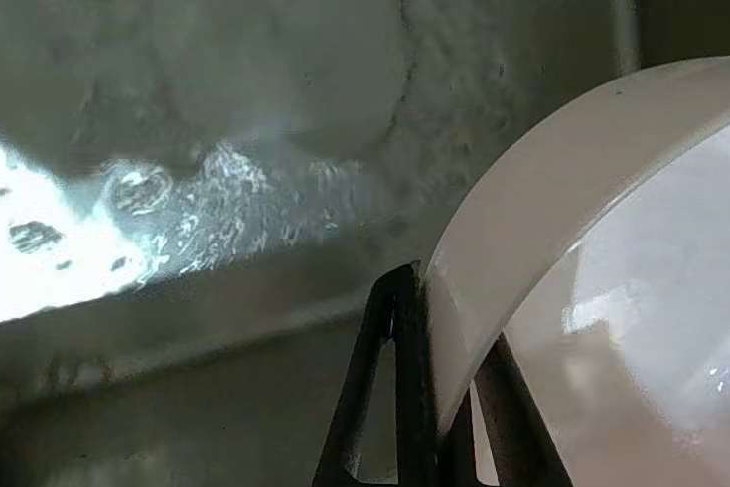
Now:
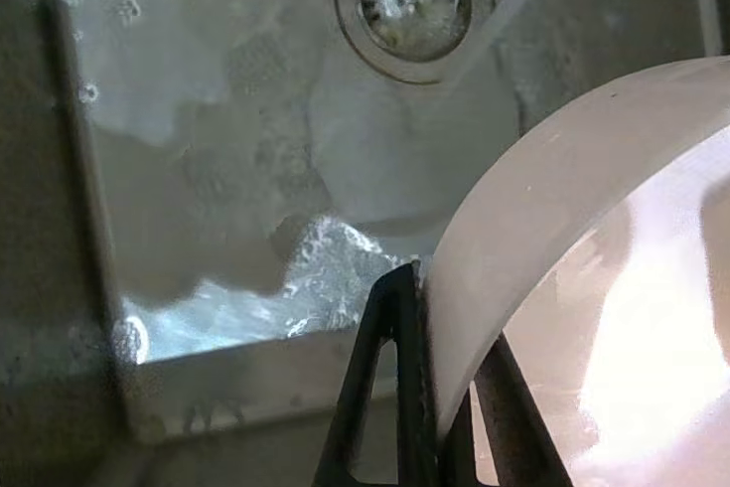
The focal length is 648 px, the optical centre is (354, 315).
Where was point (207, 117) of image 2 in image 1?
[28, 23]
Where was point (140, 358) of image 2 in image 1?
out of view
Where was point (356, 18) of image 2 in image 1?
out of view
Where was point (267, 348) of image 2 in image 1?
[133, 293]
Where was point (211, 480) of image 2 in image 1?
[68, 454]
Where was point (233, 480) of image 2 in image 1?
[93, 453]
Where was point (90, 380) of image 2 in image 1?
out of view
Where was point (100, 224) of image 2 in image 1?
out of view
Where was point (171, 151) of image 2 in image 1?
out of view
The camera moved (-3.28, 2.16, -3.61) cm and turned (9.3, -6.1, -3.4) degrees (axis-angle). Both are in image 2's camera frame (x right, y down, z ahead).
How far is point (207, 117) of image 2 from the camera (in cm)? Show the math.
Match in image 1: (28, 23)
Lens distortion: small
With the camera's turn undone = (28, 23) rotated by (-9.3, 6.1, 3.4) degrees = (139, 137)
Shift in x = 139 - 207 = -68 px
Pixels from centre = 139 - 354 = -215 px
Depth = (focal length * move right - pixels from centre * move ahead) / shift = (648 * (-3.28) - (-215) * (-3.61)) / (-68) = (-2125.44 - 776.15) / (-68) = -2901.59 / (-68) = 42.7 cm
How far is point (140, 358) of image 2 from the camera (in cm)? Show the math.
Match in image 1: out of view, so can't triangulate
Estimated depth ~ 41.0 cm
